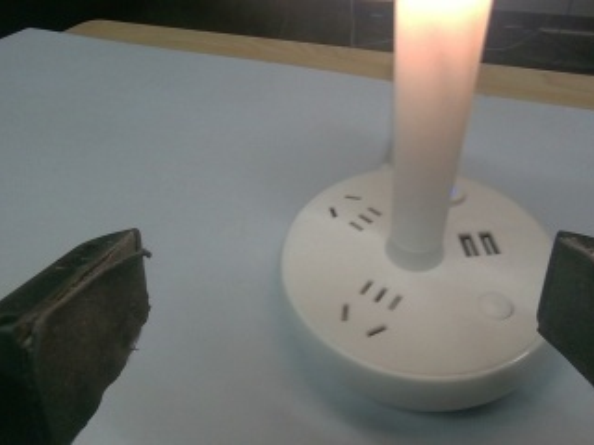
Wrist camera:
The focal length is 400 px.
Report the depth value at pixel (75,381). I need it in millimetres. about 64 millimetres
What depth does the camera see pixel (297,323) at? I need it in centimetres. about 15.9 centimetres
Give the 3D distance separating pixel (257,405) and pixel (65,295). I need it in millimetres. about 118 millimetres
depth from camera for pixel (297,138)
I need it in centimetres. about 29.5 centimetres
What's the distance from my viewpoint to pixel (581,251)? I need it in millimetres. about 76 millimetres
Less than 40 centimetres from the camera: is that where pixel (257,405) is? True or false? true
